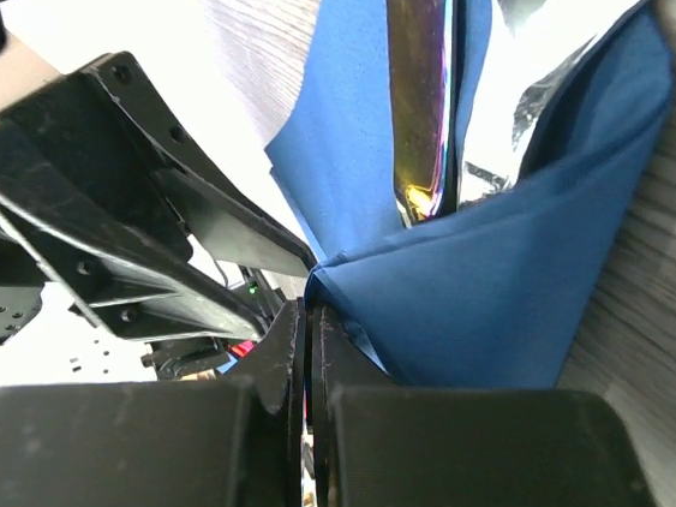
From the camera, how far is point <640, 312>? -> approximately 6.9 centimeters
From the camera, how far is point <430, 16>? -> approximately 7.5 centimeters
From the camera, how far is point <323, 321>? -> approximately 12.0 centimeters
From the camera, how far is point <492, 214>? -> approximately 7.5 centimeters
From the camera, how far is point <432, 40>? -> approximately 7.8 centimeters
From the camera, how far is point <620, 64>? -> approximately 5.4 centimeters
